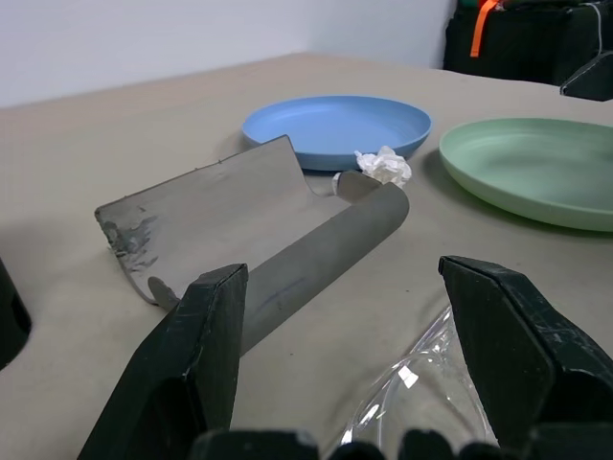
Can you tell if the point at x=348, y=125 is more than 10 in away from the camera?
yes
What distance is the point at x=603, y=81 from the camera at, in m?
0.241 m
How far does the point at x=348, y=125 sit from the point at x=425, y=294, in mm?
277 mm
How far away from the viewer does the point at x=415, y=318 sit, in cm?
19.2 cm
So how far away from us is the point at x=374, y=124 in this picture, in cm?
43.2 cm
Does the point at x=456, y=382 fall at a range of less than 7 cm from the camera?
no
